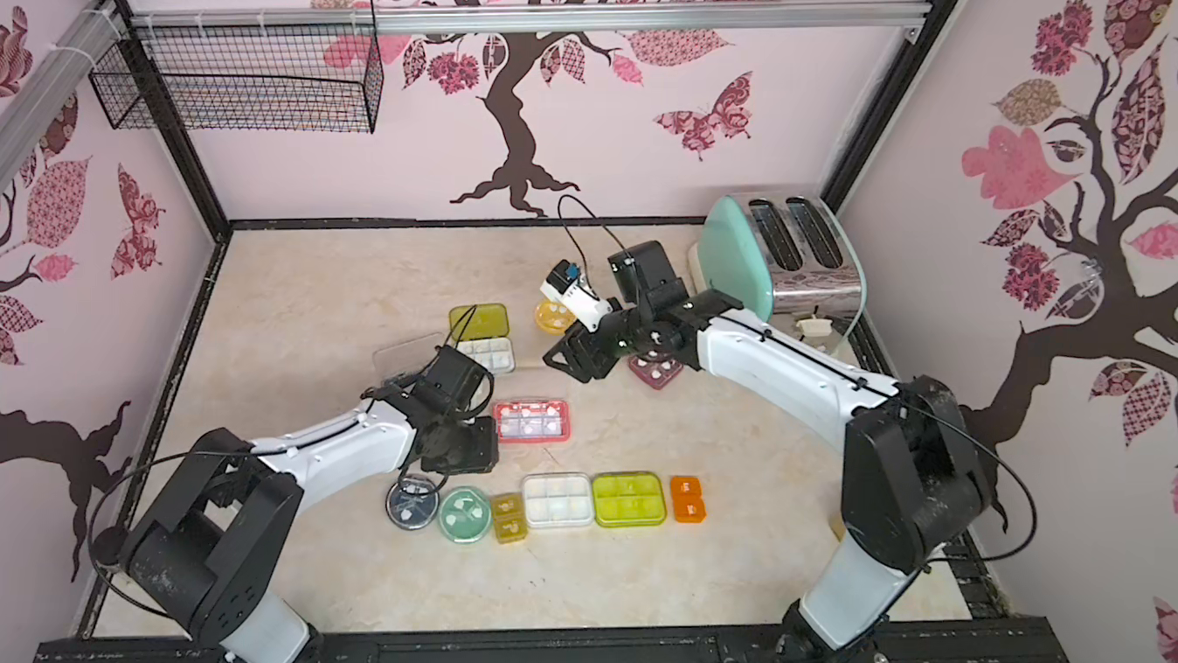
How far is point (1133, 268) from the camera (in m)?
0.674
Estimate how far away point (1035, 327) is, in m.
0.794
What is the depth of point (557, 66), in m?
1.046
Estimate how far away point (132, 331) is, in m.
0.988
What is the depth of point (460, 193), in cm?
123.4
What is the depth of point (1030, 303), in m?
0.802
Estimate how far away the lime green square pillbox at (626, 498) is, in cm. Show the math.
Real size ≈ 10.2 cm
Edges: (590, 498), (663, 498)
Apparent size = 663 − 590 = 73 px
Focal length ≈ 630 px
Depth = focal length × real size ÷ apparent size = 630 × 10.2 ÷ 73 = 88.0 cm
